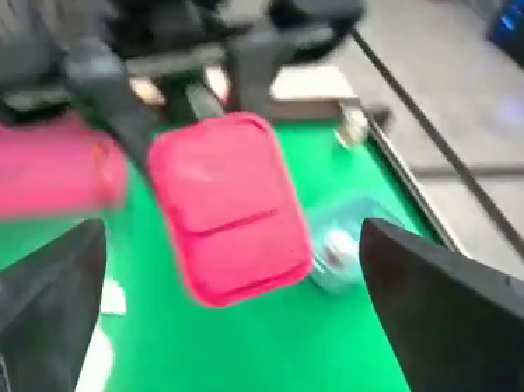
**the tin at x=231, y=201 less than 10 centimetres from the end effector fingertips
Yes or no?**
Yes.

